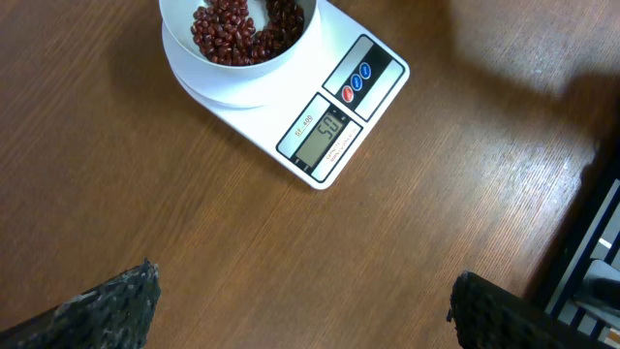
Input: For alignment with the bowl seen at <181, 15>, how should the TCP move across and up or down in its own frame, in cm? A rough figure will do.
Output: Left 11 cm / up 8 cm
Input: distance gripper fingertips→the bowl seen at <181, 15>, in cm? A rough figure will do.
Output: 25 cm
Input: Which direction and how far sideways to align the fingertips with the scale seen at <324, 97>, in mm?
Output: Right 13 mm
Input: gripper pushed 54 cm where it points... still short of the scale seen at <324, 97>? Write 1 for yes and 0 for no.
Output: 0
